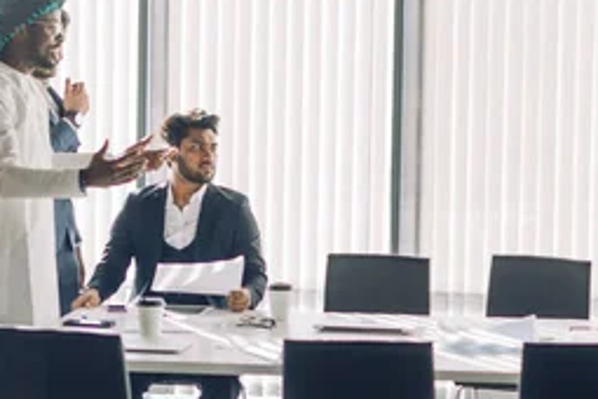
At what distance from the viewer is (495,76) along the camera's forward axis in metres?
7.38

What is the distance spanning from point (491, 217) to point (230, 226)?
1.97 m

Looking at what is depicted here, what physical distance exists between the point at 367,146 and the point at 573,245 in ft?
3.59

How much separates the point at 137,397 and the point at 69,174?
1.28 meters

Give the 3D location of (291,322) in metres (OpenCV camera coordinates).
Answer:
(-0.02, 0.41, 5.23)

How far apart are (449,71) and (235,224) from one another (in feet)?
6.45

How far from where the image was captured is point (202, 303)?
5803 millimetres

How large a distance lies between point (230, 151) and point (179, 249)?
1733mm

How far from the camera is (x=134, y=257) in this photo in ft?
19.4

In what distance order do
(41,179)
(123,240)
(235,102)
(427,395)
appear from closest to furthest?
(427,395) → (41,179) → (123,240) → (235,102)

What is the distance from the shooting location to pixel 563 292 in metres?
6.01

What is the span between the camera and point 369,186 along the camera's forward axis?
750 cm

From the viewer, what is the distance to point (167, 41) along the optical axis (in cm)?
751

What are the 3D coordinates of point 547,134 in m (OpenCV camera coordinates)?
(1.18, -0.31, 7.36)

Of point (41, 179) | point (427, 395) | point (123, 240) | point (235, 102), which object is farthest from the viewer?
point (235, 102)

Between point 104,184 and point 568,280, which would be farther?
point 568,280

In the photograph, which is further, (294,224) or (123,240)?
(294,224)

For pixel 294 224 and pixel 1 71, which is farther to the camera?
pixel 294 224

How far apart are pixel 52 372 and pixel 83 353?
10 cm

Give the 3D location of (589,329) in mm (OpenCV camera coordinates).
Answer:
(963, 432, 5104)

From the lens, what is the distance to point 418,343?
4002mm

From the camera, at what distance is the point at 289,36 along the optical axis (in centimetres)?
747

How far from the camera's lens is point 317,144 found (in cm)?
749
